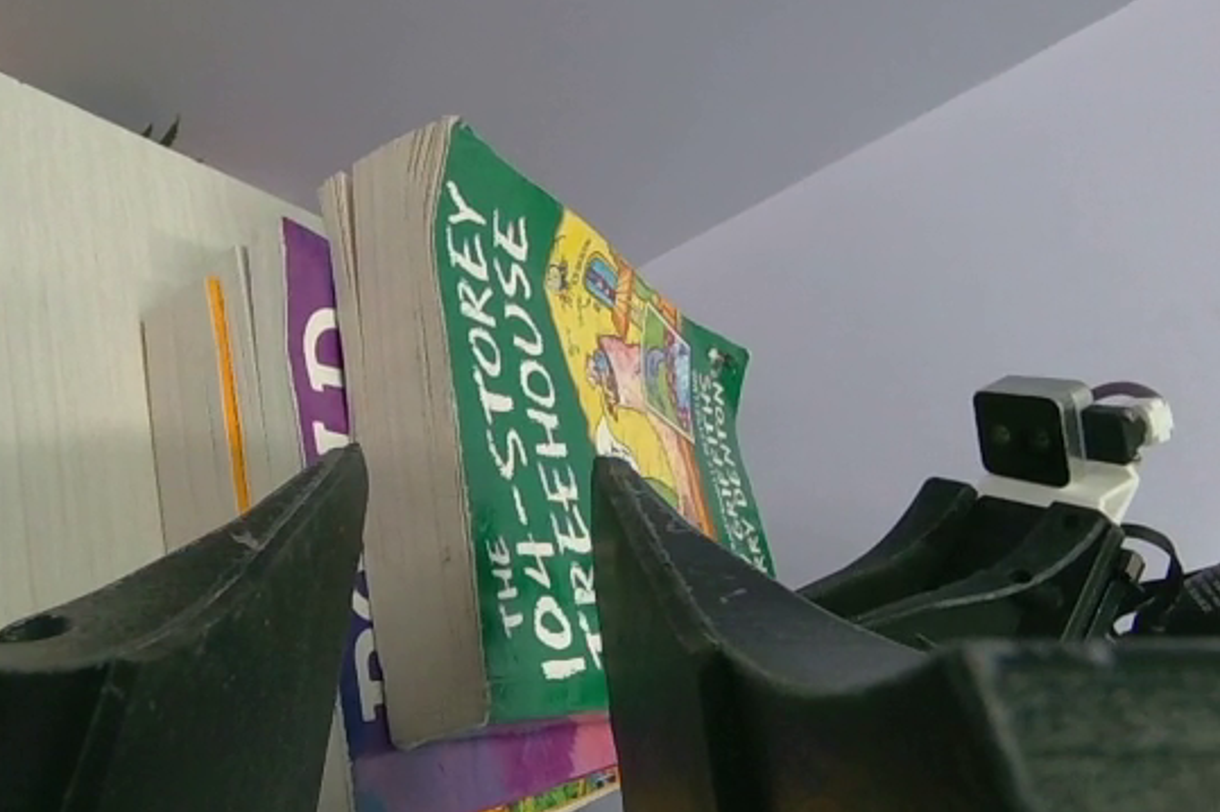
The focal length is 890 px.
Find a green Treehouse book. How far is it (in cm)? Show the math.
Location: (517, 356)
Opposite edges: (522, 178), (586, 710)
Apparent size = √((586 − 522)² + (710 − 178)²) = 536 px
Physical size ≈ 12.0 cm
Depth = focal length × physical size ÷ apparent size = 890 × 12.0 ÷ 536 = 19.9 cm
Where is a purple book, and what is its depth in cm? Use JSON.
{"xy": [431, 785], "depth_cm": 16.0}
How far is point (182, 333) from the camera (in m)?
0.197
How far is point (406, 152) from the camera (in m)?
0.183
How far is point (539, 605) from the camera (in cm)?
16.9
